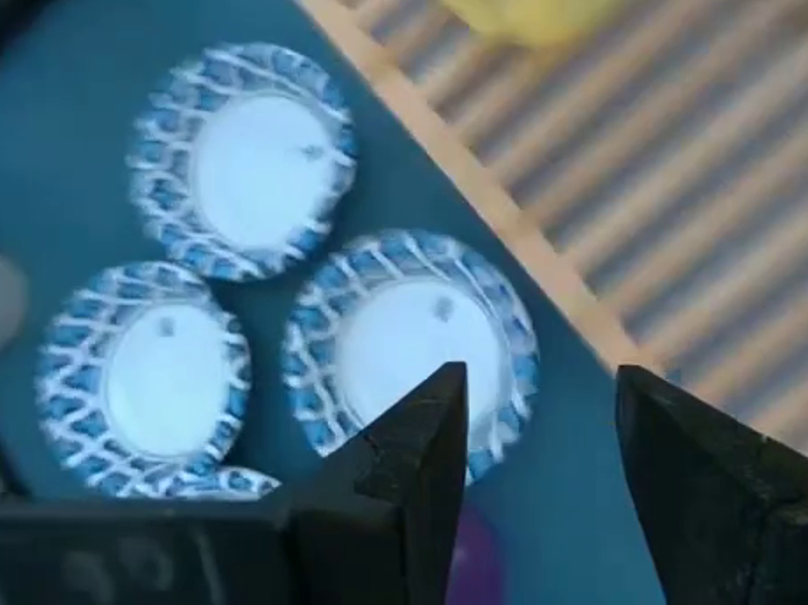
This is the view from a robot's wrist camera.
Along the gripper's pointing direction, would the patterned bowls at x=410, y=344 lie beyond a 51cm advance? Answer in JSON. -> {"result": false}
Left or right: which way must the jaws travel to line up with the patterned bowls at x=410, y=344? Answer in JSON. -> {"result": "left"}
